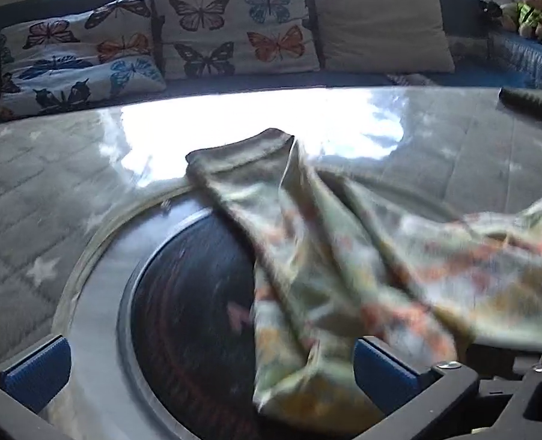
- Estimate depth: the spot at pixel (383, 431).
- around 72 mm
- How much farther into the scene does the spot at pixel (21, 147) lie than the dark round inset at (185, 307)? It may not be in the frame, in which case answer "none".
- around 164 mm
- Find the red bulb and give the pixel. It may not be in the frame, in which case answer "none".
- none
